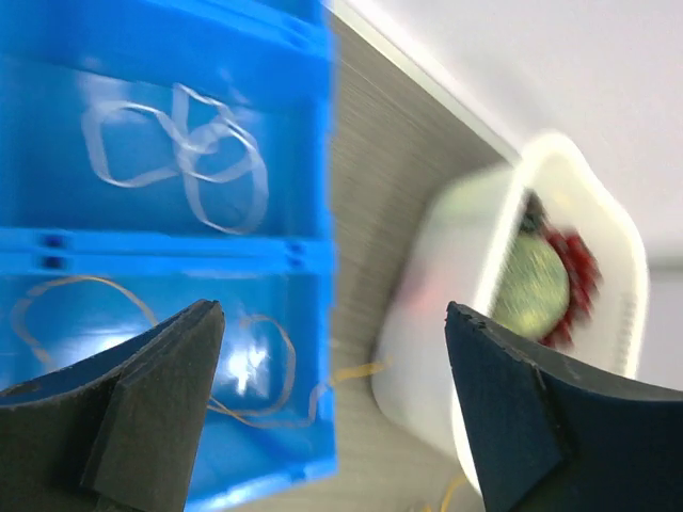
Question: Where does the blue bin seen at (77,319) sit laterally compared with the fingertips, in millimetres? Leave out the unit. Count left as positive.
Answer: 185

